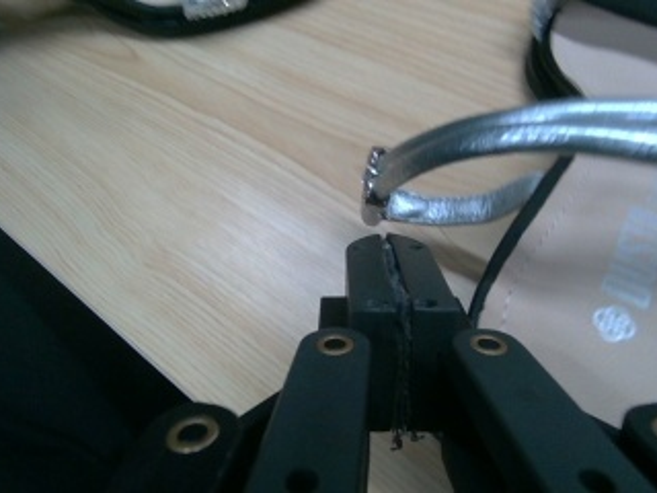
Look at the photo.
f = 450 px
(1) Need to know the nearer one: the spot at pixel <288, 331> or the spot at pixel <477, 381>.
Solution: spot at pixel <477, 381>
(2) So how far is the spot at pixel <288, 331> from the spot at pixel <477, 381> in cm? Just the number.
Solution: 8.9
(3) Estimate the extra distance from the camera to the spot at pixel <169, 243> compared with the spot at pixel <462, 469>. Give it in cm. Just the number.
Solution: 9.9
